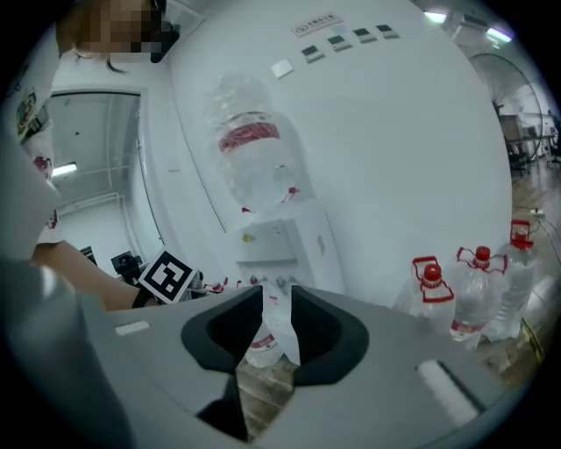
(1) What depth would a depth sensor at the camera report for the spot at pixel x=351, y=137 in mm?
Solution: About 400mm.
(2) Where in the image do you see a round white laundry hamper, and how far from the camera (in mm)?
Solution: This photo doesn't show any round white laundry hamper.
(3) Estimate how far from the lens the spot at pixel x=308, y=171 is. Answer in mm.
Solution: Maybe 509mm.
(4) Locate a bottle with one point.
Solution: x=259, y=175
